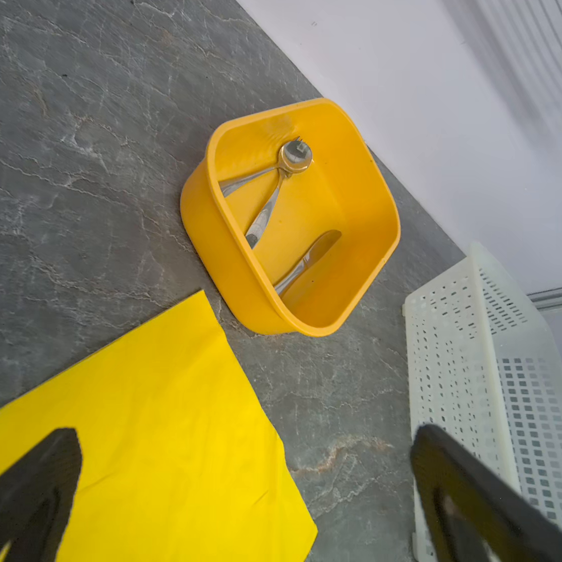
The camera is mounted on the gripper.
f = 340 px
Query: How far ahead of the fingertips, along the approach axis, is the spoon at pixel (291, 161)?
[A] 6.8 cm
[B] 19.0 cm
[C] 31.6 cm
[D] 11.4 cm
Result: C
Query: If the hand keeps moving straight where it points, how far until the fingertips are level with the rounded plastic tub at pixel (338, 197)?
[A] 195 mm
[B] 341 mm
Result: B
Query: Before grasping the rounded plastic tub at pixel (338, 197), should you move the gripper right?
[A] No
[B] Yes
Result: B
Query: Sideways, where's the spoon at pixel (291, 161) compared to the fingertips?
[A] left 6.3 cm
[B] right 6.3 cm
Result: B
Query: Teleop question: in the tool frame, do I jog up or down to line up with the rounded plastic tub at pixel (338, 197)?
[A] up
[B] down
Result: B
